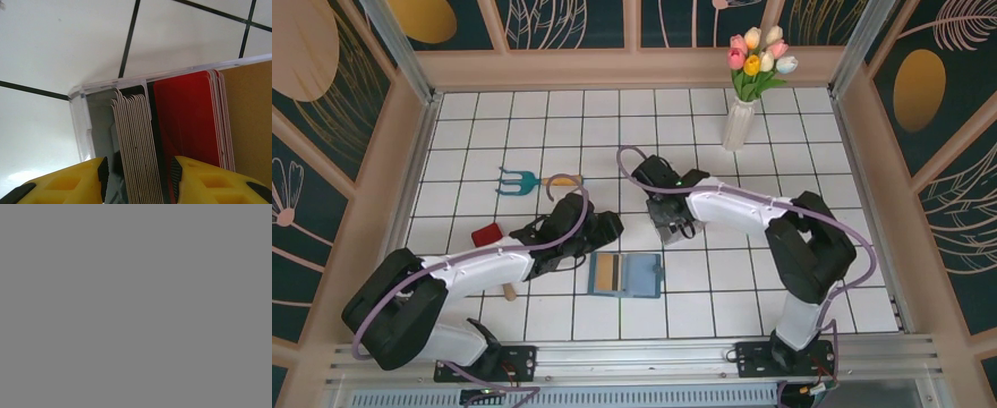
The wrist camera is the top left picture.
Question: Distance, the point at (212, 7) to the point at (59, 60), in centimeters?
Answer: About 13.5 cm.

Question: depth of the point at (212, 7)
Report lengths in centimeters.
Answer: About 14.3 cm.

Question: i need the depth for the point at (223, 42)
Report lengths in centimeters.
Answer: About 14.6 cm.

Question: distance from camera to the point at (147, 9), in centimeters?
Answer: About 13.6 cm.

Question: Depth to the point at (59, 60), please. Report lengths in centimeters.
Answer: About 12.9 cm.

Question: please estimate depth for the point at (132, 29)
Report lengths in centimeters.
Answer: About 13.5 cm.

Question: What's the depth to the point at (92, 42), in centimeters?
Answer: About 13.1 cm.

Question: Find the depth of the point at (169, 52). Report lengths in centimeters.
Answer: About 14.0 cm.

